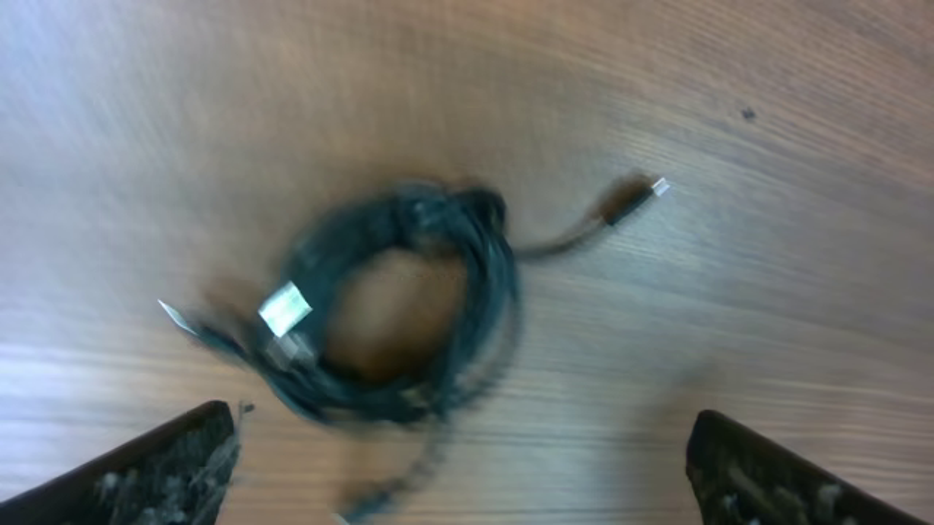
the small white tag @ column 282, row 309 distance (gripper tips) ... 0.10 m
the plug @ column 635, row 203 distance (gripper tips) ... 0.14 m
